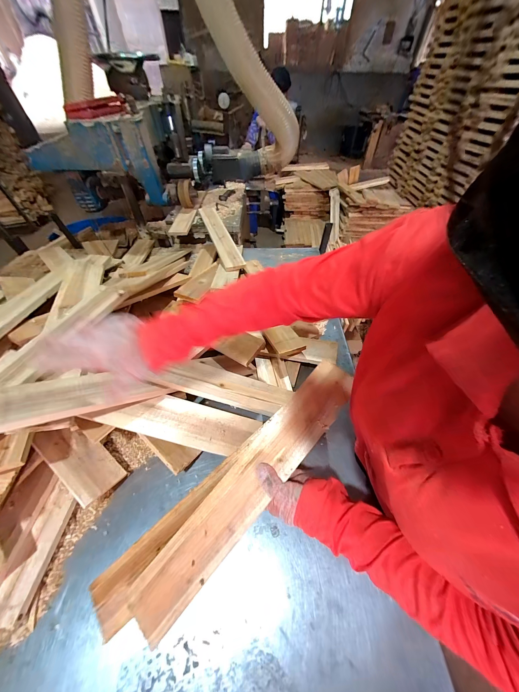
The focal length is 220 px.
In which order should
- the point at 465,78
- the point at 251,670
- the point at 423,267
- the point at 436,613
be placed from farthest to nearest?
1. the point at 465,78
2. the point at 251,670
3. the point at 436,613
4. the point at 423,267

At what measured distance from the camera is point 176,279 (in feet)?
2.500

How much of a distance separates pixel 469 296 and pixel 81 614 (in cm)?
67.7

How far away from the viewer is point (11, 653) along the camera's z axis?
12.91 inches

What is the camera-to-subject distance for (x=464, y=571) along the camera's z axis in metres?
0.162

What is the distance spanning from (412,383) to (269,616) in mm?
454

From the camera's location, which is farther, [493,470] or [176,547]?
[176,547]

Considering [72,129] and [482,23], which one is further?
[482,23]

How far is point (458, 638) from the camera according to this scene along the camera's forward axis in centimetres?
22.1

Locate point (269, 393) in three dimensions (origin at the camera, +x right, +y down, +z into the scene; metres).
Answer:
(0.022, 0.108, 0.494)

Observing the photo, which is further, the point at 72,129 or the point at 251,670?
the point at 72,129

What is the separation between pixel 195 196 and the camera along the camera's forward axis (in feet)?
3.554

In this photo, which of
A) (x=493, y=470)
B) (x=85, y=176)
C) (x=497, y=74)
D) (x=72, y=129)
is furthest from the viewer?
(x=497, y=74)

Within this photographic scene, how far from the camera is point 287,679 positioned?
320 mm

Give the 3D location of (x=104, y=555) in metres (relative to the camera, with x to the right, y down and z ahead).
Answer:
(-0.283, 0.382, 0.399)

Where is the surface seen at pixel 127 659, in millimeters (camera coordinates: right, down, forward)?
(-197, 468, 328)

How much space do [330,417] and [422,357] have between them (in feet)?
0.700

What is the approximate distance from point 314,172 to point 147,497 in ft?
9.257

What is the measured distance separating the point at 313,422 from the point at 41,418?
1.355ft

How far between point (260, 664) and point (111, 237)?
68.75 inches

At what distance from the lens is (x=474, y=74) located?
58.26 inches

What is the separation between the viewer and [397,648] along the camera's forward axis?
13.01 inches

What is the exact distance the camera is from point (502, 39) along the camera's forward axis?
1307 mm
